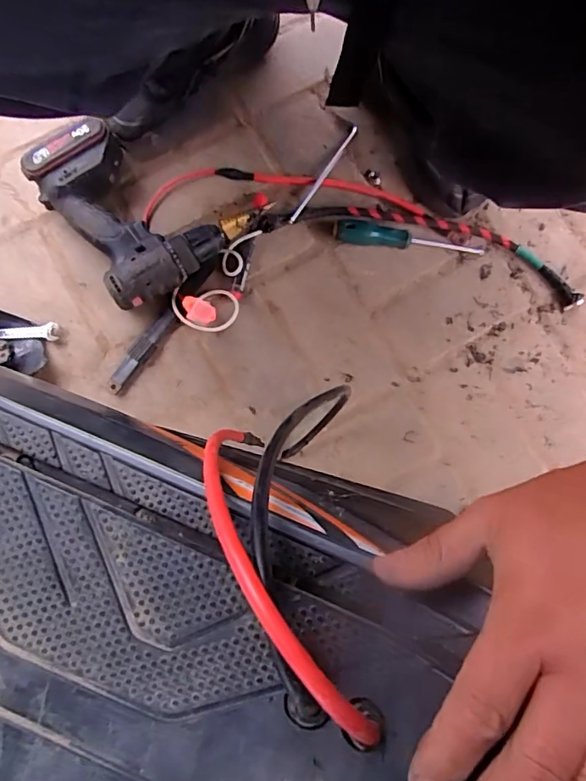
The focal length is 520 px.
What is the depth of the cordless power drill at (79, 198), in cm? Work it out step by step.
Opposite edges: (63, 126), (181, 286)
Actual size ≈ 24.3 cm
Size in the image = √((181 − 63)² + (286 − 126)²) = 199 px
Depth = focal length × actual size / size in the image = 520 × 24.3 / 199 = 63.5 cm
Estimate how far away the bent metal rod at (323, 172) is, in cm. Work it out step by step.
Opposite edges: (357, 126), (288, 223)
Actual size ≈ 15.6 cm
Size in the image = √((357 − 288)² + (223 − 126)²) = 119 px
Depth = focal length × actual size / size in the image = 520 × 15.6 / 119 = 68.2 cm
